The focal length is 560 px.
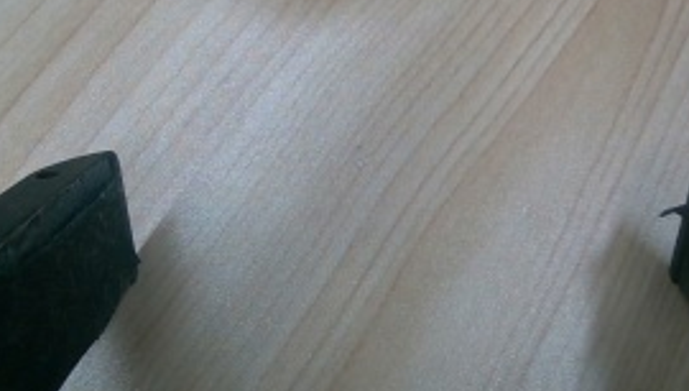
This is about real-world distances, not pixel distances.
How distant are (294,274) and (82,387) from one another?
0.04 meters

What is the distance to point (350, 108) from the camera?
107mm

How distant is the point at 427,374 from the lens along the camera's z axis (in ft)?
0.29

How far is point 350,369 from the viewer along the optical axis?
8.9cm

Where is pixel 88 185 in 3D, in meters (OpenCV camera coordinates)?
(-0.034, -0.001, 0.074)

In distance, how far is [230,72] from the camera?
0.11 m

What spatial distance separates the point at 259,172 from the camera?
10.2cm

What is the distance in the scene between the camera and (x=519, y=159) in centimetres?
10.2

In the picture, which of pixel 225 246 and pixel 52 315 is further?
pixel 225 246

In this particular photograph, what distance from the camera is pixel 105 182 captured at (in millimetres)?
77

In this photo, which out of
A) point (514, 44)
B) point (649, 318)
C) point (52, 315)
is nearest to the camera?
point (52, 315)

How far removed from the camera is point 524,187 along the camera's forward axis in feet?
0.33

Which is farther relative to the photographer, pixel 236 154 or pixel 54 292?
pixel 236 154

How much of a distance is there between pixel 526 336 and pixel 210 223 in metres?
0.06

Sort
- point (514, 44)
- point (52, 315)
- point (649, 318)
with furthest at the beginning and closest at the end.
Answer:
point (514, 44)
point (649, 318)
point (52, 315)

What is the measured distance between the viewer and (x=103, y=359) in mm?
91

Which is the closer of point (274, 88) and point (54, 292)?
point (54, 292)

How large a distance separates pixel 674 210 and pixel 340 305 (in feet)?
0.20

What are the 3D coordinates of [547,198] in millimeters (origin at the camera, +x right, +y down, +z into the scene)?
(37, 0, 99)

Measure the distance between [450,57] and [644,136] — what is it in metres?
0.04

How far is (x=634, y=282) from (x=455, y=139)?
0.131 feet

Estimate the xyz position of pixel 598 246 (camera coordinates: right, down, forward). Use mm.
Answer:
(45, 9, 95)

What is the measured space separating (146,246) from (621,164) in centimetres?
8.7
